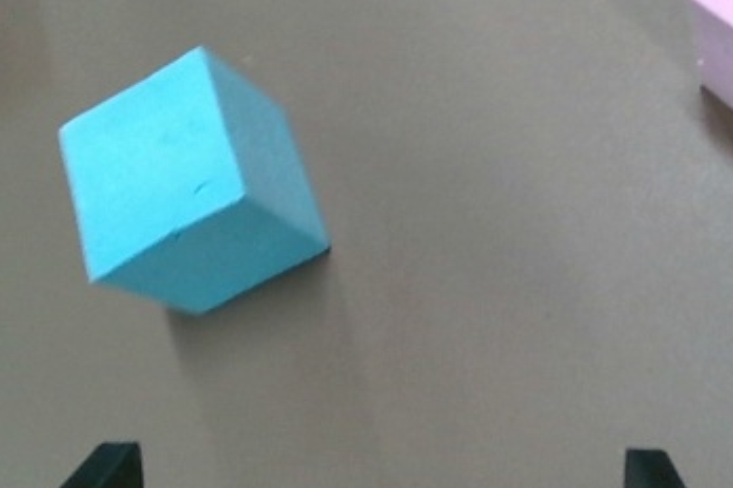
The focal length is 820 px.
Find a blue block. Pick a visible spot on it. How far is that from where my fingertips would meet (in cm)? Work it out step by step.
Where the fingertips would meet: at (390, 466), depth ≈ 16.4 cm
Blue block: at (189, 180), depth ≈ 25.8 cm
Forward = object depth − fingertip depth = 25.8 − 16.4 = 9.4 cm
Right of the fingertips ≈ -7.0 cm
Down from the fingertips ≈ -5.6 cm
Straight-line distance = √(forward² + right² + down²) = √(9.4² + (-7.0)² + (-5.6)²) = 13.0 cm
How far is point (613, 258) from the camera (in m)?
0.266
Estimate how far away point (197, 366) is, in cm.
30.4
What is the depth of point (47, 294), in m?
0.338
